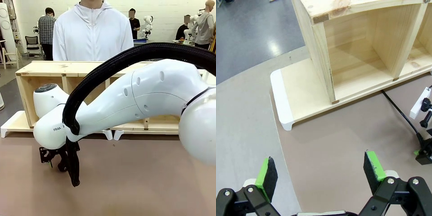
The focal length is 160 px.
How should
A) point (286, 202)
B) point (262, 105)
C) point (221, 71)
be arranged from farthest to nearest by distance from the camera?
1. point (221, 71)
2. point (262, 105)
3. point (286, 202)

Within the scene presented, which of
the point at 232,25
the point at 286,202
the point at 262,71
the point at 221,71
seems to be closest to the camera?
the point at 286,202

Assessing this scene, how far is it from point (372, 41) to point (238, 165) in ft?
4.806

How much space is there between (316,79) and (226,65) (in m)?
1.858

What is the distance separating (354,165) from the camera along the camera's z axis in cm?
42.3

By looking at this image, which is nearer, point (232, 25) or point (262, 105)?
point (262, 105)

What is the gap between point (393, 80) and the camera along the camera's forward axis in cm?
44.0

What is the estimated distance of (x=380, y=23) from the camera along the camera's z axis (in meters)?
0.387

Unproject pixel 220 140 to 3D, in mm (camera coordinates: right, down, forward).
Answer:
(-1068, 326, 1422)

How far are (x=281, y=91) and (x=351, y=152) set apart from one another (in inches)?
10.74

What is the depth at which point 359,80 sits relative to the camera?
447 mm

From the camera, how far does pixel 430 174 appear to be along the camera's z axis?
37.7 centimetres

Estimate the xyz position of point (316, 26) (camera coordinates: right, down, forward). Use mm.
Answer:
(-10, -111, 204)

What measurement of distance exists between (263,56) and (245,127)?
0.836 m

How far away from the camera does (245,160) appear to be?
4.331 feet

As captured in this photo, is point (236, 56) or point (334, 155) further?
point (236, 56)

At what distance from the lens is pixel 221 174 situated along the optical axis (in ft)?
4.218

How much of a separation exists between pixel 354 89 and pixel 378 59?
0.132 m

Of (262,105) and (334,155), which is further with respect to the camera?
(262,105)

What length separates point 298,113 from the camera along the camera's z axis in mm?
448

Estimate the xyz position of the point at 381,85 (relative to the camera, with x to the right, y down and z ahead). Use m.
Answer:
(0.164, -0.066, 0.446)

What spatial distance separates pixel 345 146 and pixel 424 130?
0.249 metres

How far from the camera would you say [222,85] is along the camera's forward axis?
1.683 meters
